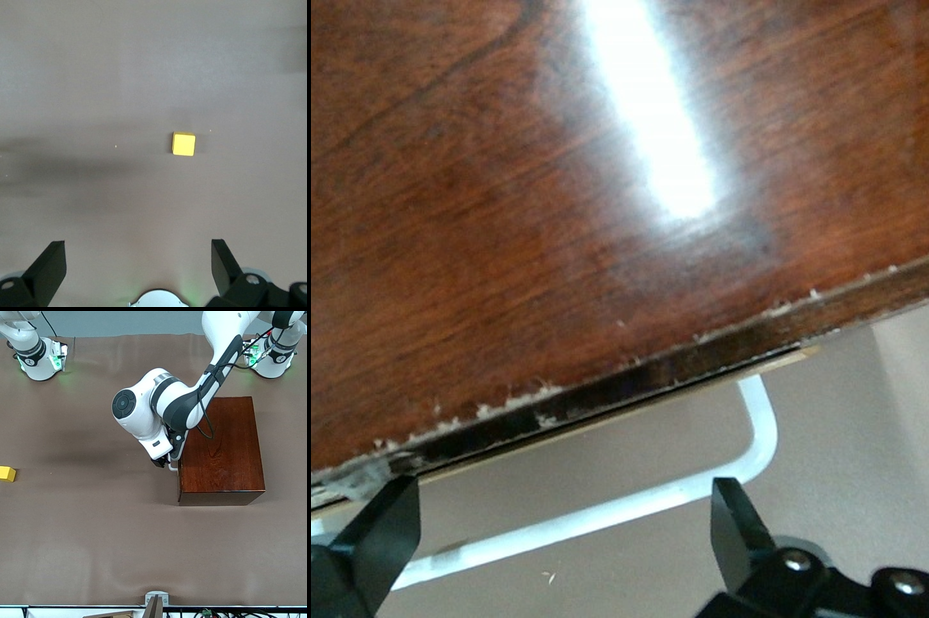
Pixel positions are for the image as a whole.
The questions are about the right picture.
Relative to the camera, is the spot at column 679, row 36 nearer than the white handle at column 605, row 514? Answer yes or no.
yes
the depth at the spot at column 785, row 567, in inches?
Roughly 4.1 inches from the viewpoint.
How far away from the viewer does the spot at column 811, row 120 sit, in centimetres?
The depth is 11.3 centimetres.
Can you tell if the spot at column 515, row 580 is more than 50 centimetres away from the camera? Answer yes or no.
no
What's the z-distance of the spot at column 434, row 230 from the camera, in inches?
Its depth is about 4.8 inches.
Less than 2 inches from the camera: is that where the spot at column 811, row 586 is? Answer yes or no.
no
